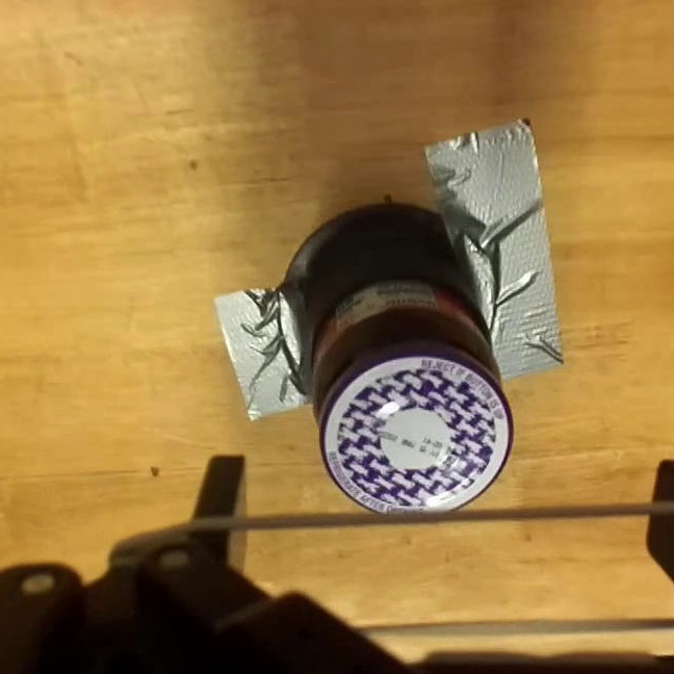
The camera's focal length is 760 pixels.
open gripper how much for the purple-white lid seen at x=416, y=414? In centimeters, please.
6.3 centimeters.

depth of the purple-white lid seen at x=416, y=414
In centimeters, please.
24.6 centimeters.

